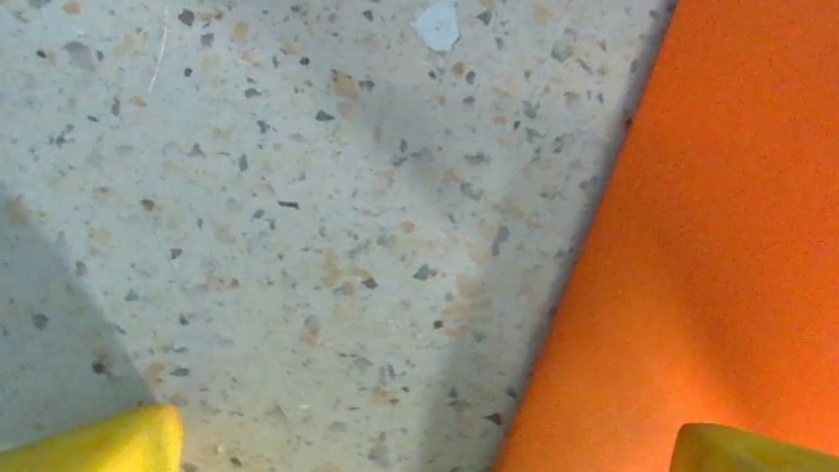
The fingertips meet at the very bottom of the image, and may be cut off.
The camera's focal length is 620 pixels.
You're trying to reach the paper near [754, 216]. Move left or right?
a) left b) right
b) right
What distance along the pointing axis separates the jaws from the paper near [754, 216]?
a) 1.6 cm b) 3.1 cm
b) 3.1 cm
Where does the paper near [754, 216] lie vertically with respect to the gripper's line of approach, according to the wrist camera?
a) down: 2.6 cm b) up: 2.6 cm
b) up: 2.6 cm
